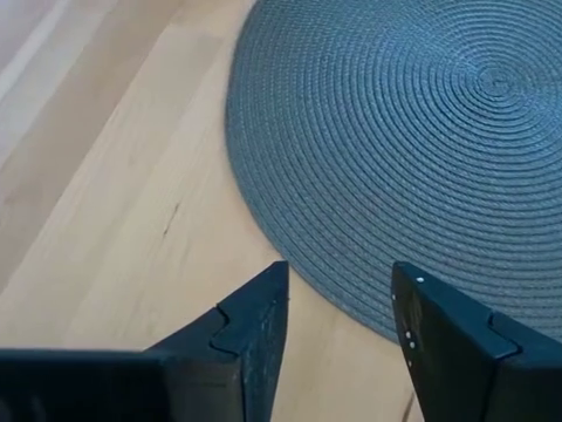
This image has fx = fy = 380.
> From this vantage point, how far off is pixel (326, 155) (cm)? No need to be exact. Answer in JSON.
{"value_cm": 25}
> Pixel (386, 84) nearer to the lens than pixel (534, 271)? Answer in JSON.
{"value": false}
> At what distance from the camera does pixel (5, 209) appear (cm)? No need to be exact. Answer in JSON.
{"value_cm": 25}
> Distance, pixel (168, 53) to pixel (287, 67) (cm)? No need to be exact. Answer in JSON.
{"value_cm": 9}
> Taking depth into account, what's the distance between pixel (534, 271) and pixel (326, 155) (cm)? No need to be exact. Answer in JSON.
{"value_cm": 15}
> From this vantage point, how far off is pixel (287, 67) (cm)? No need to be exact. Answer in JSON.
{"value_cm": 28}
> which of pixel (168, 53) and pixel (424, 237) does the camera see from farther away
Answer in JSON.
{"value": "pixel (168, 53)"}
